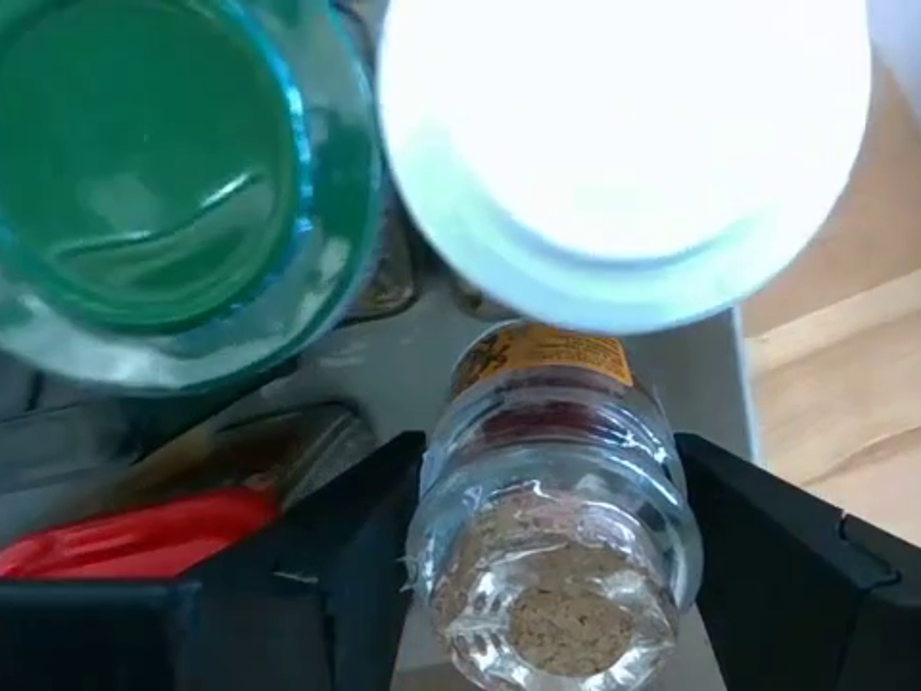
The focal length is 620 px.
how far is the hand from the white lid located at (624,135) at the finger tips The white lid located at (624,135) lies roughly 66 millimeters from the fingertips.
